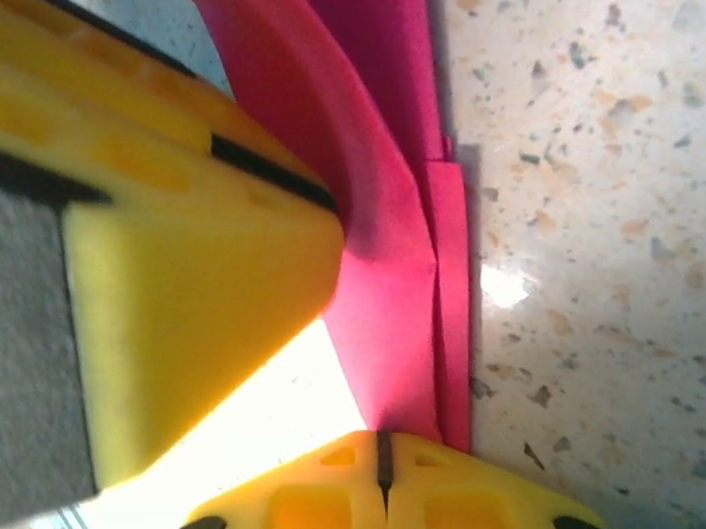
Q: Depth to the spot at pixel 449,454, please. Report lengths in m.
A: 0.078 m
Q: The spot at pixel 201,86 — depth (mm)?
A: 91 mm
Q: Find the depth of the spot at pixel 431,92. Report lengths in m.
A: 0.067 m
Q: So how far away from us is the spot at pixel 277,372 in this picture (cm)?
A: 11.4 cm
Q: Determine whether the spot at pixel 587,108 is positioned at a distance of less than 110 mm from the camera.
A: yes
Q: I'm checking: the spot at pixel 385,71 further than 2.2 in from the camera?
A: yes
